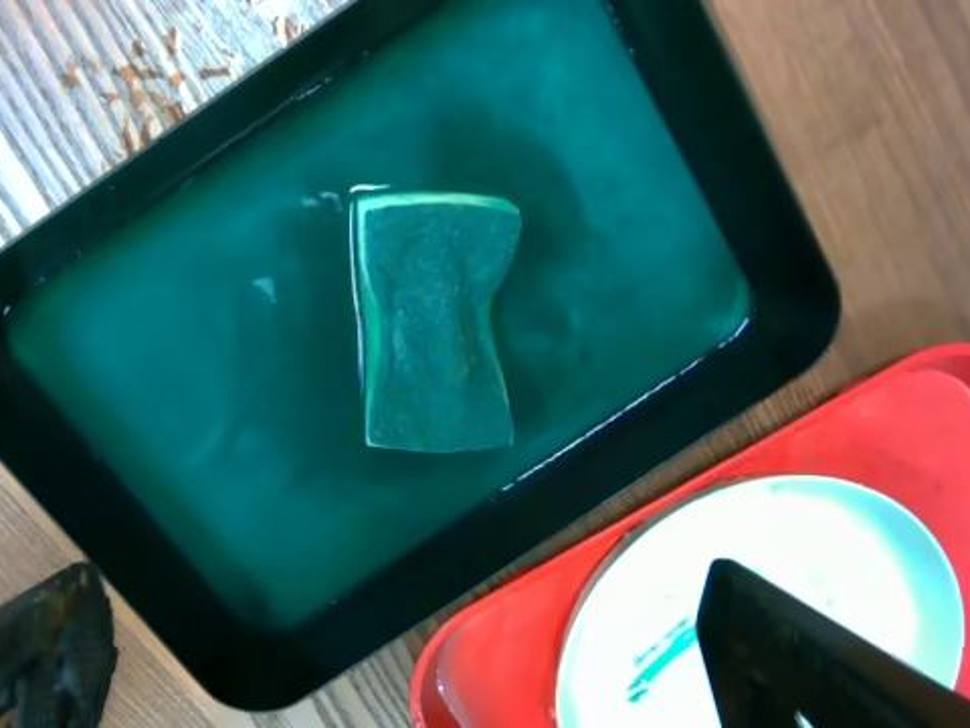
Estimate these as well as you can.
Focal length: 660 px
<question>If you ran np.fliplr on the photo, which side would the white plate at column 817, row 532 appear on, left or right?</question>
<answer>Left</answer>
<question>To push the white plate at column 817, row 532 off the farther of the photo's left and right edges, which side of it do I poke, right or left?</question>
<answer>Right</answer>
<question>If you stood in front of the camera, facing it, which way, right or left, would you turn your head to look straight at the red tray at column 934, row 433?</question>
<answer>Left</answer>
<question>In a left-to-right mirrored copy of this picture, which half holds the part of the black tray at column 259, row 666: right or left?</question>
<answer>Right</answer>
